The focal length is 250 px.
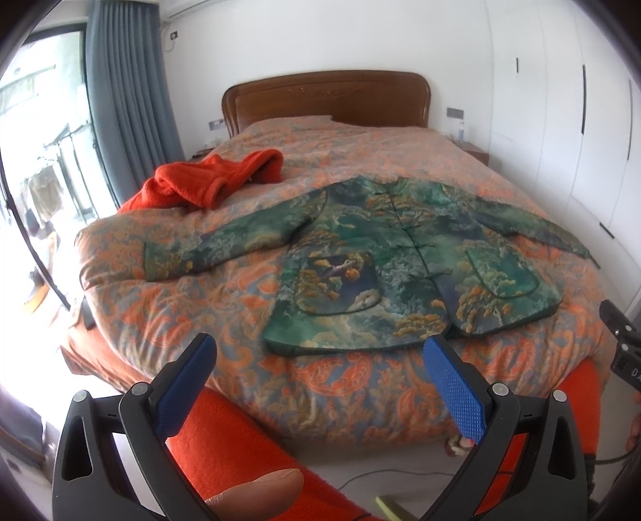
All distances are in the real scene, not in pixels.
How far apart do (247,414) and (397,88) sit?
2.234m

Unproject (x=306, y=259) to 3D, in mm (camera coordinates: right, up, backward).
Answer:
(-21, 11, -448)

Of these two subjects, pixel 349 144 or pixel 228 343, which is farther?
pixel 349 144

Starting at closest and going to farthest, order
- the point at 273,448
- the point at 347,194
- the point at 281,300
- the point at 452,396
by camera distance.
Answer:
the point at 452,396 < the point at 273,448 < the point at 281,300 < the point at 347,194

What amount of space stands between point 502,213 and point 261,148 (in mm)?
1393

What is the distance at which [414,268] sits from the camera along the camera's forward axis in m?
0.391

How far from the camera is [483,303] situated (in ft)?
1.040

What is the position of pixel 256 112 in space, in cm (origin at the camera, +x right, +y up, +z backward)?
(-53.1, 132.9, -178.9)

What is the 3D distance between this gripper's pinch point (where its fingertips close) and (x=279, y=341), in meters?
0.209

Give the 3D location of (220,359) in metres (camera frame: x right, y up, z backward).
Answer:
(-0.135, -0.129, -0.305)

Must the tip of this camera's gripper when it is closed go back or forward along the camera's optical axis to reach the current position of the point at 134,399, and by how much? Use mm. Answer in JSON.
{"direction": "back", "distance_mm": 71}

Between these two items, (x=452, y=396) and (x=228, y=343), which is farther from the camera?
(x=228, y=343)

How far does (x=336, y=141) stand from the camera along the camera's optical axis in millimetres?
1318

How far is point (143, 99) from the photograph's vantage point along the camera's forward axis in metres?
1.331

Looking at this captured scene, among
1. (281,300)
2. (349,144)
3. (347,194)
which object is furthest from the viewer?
(349,144)

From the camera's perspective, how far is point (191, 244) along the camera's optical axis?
53.2cm

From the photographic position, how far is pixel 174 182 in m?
0.658

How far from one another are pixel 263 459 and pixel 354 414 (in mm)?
128

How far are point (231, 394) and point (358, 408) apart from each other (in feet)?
0.558

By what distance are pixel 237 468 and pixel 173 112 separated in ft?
9.371

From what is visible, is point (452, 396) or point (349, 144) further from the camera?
point (349, 144)

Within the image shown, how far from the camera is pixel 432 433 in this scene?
0.264m

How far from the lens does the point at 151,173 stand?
1657 mm

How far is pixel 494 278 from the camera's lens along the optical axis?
0.348 metres

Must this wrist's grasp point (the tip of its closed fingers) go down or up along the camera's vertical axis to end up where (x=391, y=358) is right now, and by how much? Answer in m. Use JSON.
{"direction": "down", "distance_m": 0.087}

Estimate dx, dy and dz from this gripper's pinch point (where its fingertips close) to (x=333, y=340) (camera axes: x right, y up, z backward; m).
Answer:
(0.020, -0.062, -0.179)

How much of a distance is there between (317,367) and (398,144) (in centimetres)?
126.3
